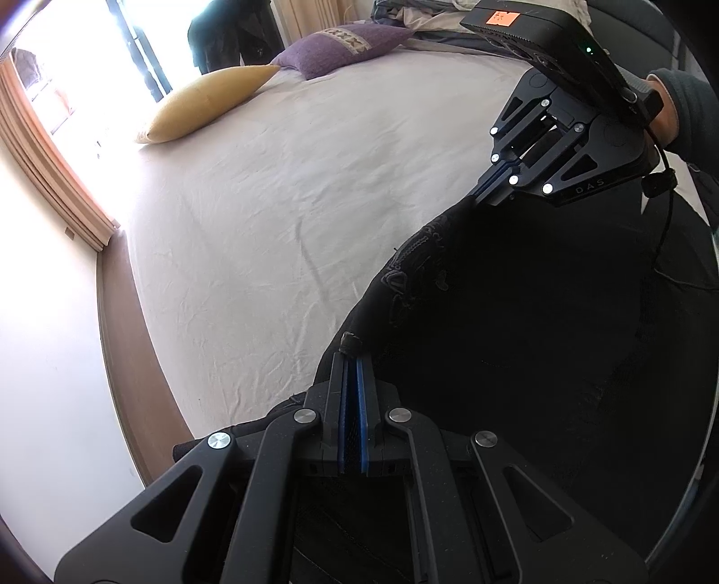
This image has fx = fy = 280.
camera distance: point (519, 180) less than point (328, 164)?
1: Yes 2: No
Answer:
1
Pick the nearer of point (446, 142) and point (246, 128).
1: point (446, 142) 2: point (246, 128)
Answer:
1
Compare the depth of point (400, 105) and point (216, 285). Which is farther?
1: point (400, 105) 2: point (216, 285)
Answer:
1
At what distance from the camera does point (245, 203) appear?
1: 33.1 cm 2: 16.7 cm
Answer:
1
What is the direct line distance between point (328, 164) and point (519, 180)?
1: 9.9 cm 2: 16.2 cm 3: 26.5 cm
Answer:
3
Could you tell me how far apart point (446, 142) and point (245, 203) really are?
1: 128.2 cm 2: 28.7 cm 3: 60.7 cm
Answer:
2
